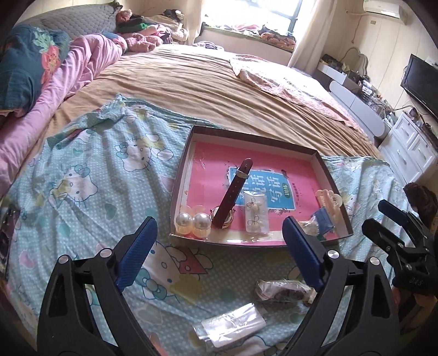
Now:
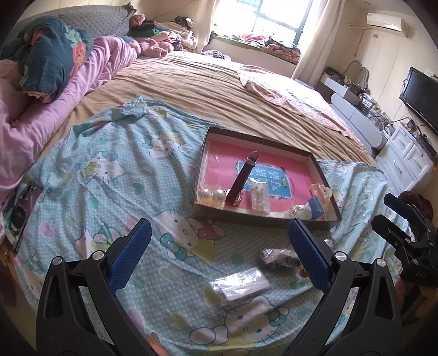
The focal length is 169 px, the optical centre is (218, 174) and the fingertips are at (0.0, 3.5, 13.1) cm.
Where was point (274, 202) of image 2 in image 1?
[274, 218]
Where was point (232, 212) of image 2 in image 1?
[220, 244]
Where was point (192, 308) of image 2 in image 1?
[176, 350]
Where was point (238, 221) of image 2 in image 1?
[229, 248]
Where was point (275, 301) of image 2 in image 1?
[271, 341]
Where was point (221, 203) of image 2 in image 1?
[205, 230]
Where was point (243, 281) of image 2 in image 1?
[234, 322]
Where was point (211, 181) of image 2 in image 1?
[195, 197]
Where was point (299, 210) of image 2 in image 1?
[304, 228]
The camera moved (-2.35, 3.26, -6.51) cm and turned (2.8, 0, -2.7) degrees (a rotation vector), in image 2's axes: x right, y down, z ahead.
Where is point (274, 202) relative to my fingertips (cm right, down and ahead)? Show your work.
Match in image 1: (274, 218)
Lens distortion: small
Without the rotation = (274, 218) rotated by (-2.8, 0, 2.7) degrees = (272, 230)
Parallax in y = 230 - 202 = 28 px
Pixels from centre = 230 - 174 = 56 px
Depth = (focal length * move down - pixels from centre * move ahead) / parallax = (169 * 3.26 - 56 * (-6.51)) / 28 = (550.94 - (-364.56)) / 28 = 915.5 / 28 = 32.7 cm
Right of the camera ≈ 11.2 cm
Down from the camera ≈ 5.7 cm
Offset = (right, down, depth) - fingertips = (11.2, 5.7, 32.7) - (0.0, 3.5, 13.1) = (11.2, 2.2, 19.6) cm
Between the fingers? no
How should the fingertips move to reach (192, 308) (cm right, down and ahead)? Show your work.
Match in image 1: (176, 350)
Lens distortion: too large to triangulate
Estimated depth ≈ 16.0 cm
Right of the camera ≈ -3.4 cm
Down from the camera ≈ 16.8 cm
Offset = (right, down, depth) - fingertips = (-3.4, 16.8, 16.0) - (0.0, 3.5, 13.1) = (-3.4, 13.3, 2.9) cm
Between the fingers? no
